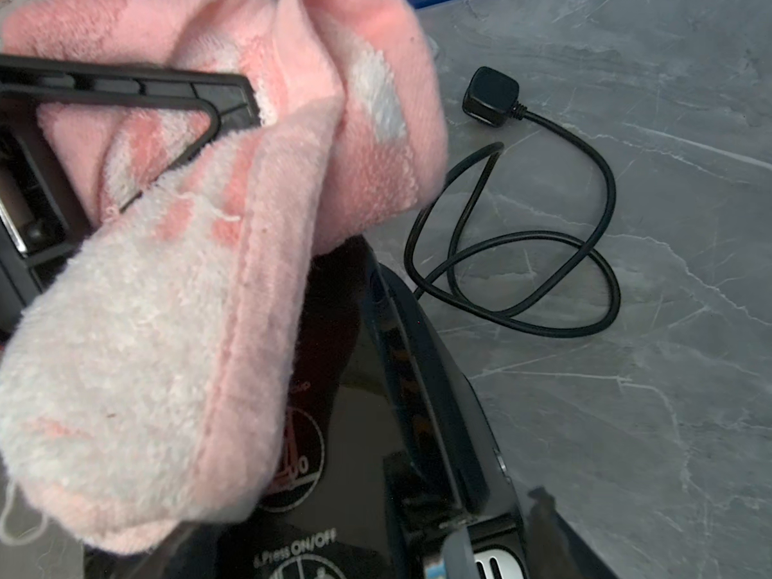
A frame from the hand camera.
Q1. Could you estimate how far the pink cloth seen at [170, 341] is from the fingertips of the gripper (mm)? A rough figure will do.
A1. 58 mm

Q2. aligned with the coffee machine seen at [358, 368] within 50 mm? Reply YES or NO.
A2. YES

Q3. How far forward, along the gripper's axis, is the coffee machine seen at [358, 368] from the tips of the jaws (mm)? A rough figure will do.
A3. 26 mm

